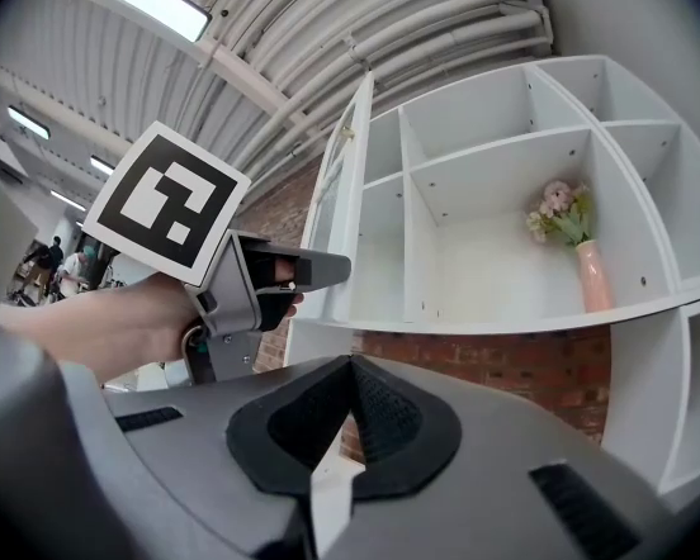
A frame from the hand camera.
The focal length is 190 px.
Question: Between the surface at (307, 133) and the surface at (241, 326), which is further from where the shot was taken? Reply in plain English.
Answer: Between the surface at (241, 326) and the surface at (307, 133), the object deeper in the scene is the surface at (307, 133).

Question: Any idea how far the surface at (247, 311) is from the surface at (454, 308)? Answer in cm. Reply in plain English.
Answer: The surface at (454, 308) lies at a distance from the surface at (247, 311) of about 48.8 cm.

Question: Is the surface at (343, 417) more distant from the camera than 30 cm? (yes/no)
Answer: no

Question: Checking: how far is the surface at (247, 311) from my camera right now? Answer in cm. Reply in plain English.
Answer: Relative to the camera, the surface at (247, 311) sits at a depth of 10.3 cm.

Question: Which is closest to the camera between the surface at (249, 387) and the surface at (384, 333)? Reply in plain English.
Answer: When the surface at (249, 387) and the surface at (384, 333) are compared by distance to the camera, the closer is the surface at (249, 387).

